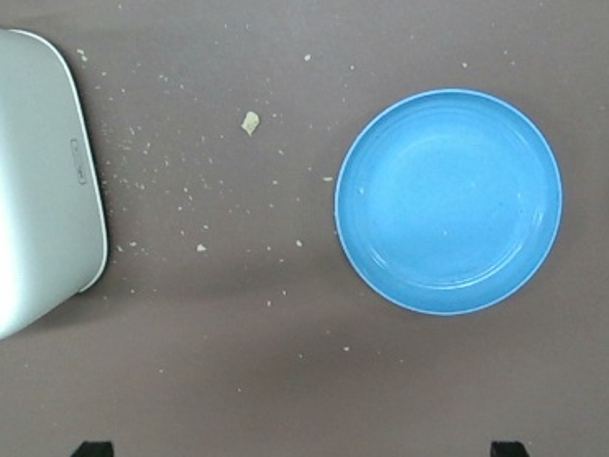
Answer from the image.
<question>What's the z-distance of the spot at pixel (357,329) from the camera (cm)? Format: JSON</question>
<answer>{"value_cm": 59.4}</answer>
<question>Quick one: depth of the spot at pixel (580,89) (cm)? Format: JSON</question>
<answer>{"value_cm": 54.5}</answer>
<question>When you look at this photo, can you tell me which of the two, the spot at pixel (176,207) or the spot at pixel (66,280), is positioned farther away from the camera that took it? Format: JSON</question>
<answer>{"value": "spot at pixel (176,207)"}</answer>
<question>What's the camera's distance to the spot at pixel (140,253) (cm)? Format: JSON</question>
<answer>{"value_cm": 58.9}</answer>
<question>Can you tell if the spot at pixel (590,253) is more than 83 cm away from the camera? Format: JSON</question>
<answer>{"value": false}</answer>
<question>Find the depth of the spot at pixel (370,161). I need it in cm. Format: JSON</question>
<answer>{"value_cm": 55.6}</answer>
